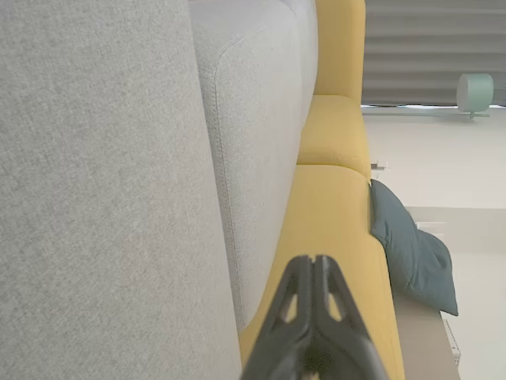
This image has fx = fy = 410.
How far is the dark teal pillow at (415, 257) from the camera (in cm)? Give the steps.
True size: about 45.9 cm
Endpoints: (389, 190), (436, 308)
Size in pixels = sqrt((436 - 389)^2 + (308 - 190)^2) = 127 px
Distance = focal length * true size / size in pixels = 410 * 45.9 / 127 = 148.2 cm
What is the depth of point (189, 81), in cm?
36.0
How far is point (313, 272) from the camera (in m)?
0.096
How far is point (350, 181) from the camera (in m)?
1.611
